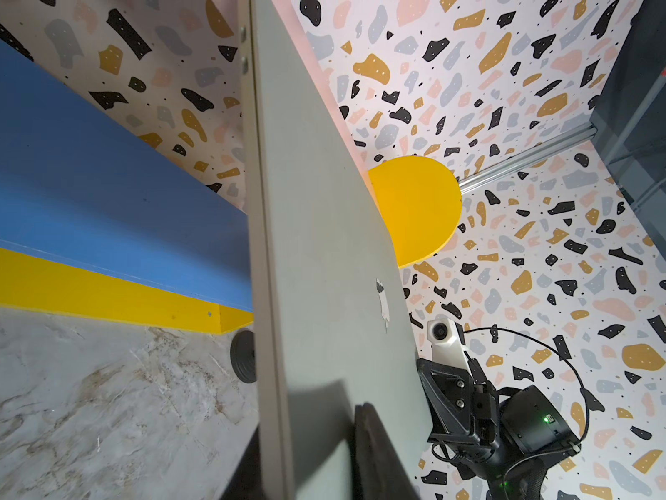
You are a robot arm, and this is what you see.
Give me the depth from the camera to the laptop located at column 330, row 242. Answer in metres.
0.104
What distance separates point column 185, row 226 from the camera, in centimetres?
41.2
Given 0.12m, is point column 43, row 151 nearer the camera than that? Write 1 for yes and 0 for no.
0
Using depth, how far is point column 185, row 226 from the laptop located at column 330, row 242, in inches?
14.9
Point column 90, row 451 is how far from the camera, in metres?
0.325
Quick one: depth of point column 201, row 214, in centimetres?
45.5
